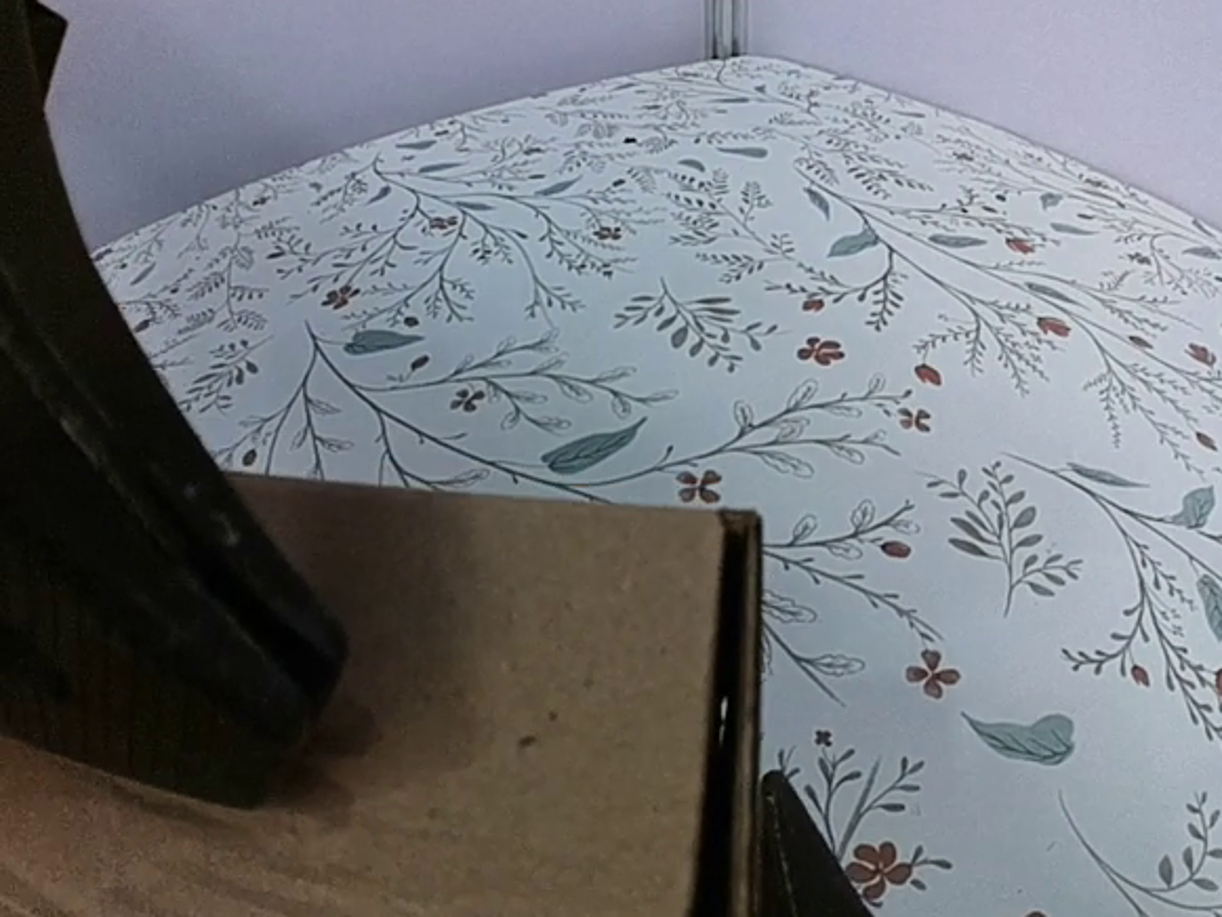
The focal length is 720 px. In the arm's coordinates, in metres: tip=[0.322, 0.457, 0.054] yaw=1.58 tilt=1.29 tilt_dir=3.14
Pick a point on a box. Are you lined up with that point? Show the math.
Box: at (531, 768)
Where the gripper would land if lowered vertically: (684, 803)
Offset right in the picture ≈ -0.013 m
Offset up in the picture ≈ -0.017 m, after correcting for the viewing angle (in raw pixels, the point is above the landing spot)
Picture right, in the arm's axes = (cos(yaw), sin(yaw)) = (cos(1.58), sin(1.58)) = (-0.009, 1.000)
Picture up, in the arm's axes = (-sin(yaw), cos(yaw)) = (-1.000, -0.009)
Move = offset right × picture right + offset up × picture up = -0.013 × (-0.009, 1.000) + (-0.017) × (-1.000, -0.009) = (0.017, -0.013) m
Target = tip + move = (0.322, 0.457) + (0.017, -0.013) = (0.339, 0.444) m
Distance to move = √(0.017² + (-0.013)²) = 0.021 m
Lined up (within 0.02 m)? 0.021 ≥ 0.02, so no
